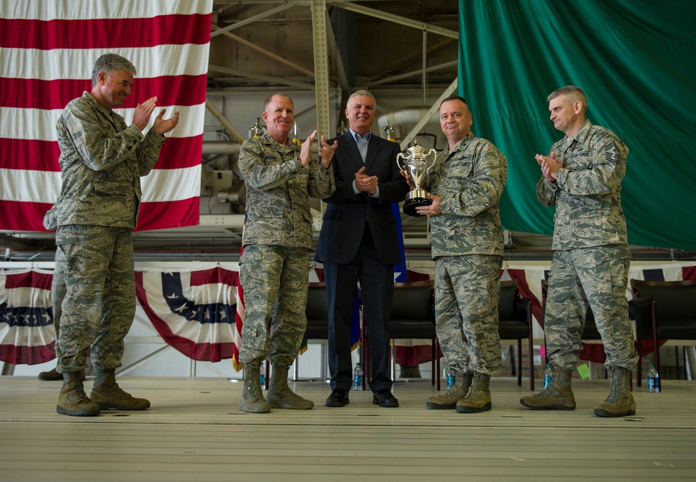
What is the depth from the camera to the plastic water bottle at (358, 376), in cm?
427.3
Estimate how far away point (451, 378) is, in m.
3.56
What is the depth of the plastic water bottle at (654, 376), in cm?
396.3
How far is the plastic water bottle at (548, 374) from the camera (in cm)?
298.4
